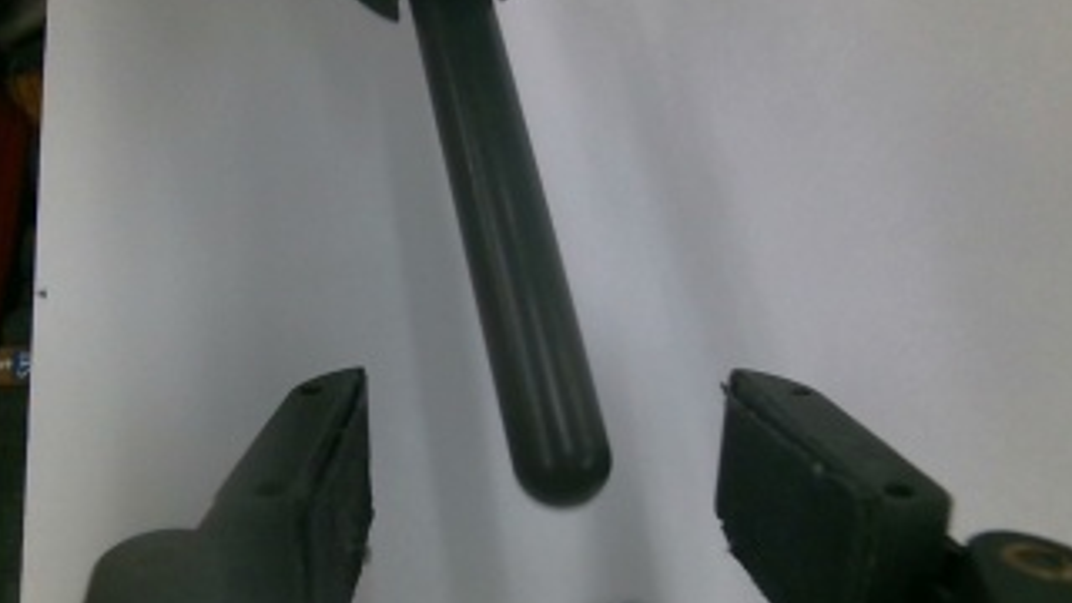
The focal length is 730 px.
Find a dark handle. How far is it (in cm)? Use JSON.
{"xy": [547, 403], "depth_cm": 8.2}
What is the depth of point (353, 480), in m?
0.087
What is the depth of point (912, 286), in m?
0.152
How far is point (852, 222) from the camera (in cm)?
15.5
